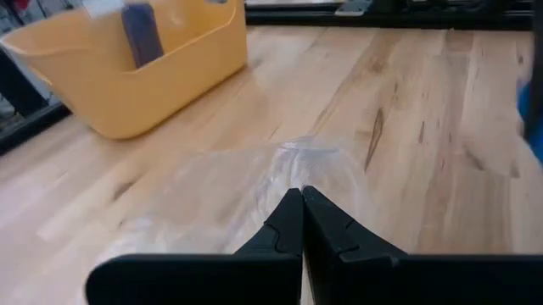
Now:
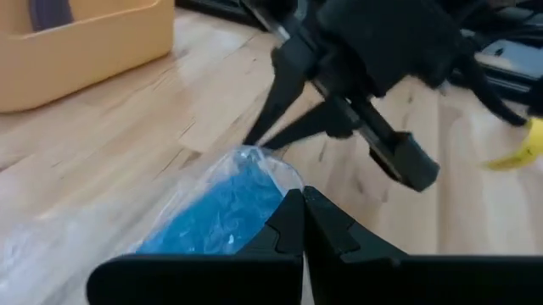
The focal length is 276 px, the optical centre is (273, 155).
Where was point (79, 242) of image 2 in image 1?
[197, 240]
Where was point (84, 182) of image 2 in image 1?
[193, 188]
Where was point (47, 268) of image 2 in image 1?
hidden
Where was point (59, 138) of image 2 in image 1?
[168, 153]
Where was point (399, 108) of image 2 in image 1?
[509, 72]
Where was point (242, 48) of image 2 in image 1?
[312, 47]
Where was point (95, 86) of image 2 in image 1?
[188, 106]
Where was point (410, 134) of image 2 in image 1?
moved
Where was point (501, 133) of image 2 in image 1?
out of view
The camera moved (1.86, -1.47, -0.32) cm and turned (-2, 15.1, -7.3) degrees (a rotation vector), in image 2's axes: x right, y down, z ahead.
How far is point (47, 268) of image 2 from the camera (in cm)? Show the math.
In image 1: hidden, so can't triangulate
Estimated depth: about 17.9 cm
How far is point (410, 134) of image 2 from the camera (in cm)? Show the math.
In image 1: it moved, so can't triangulate
Estimated depth: about 16.5 cm
